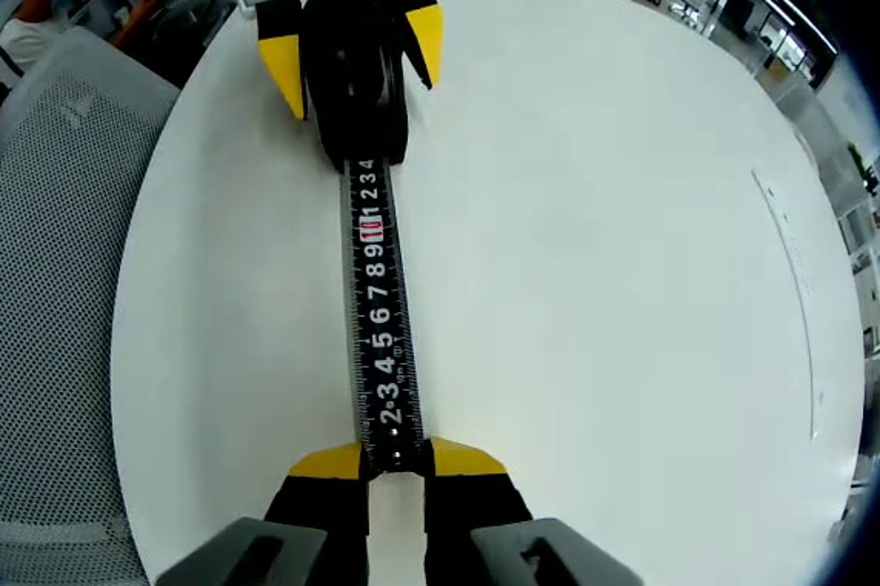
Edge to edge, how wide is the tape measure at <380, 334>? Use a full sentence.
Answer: To grasp the tape measure at <380, 334>, the gripper must open about 1.0 in.
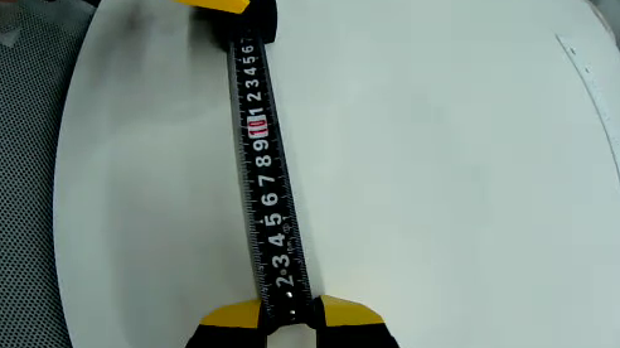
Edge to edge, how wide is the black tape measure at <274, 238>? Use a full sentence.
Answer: To grasp the black tape measure at <274, 238>, the gripper must open about 0.9 in.
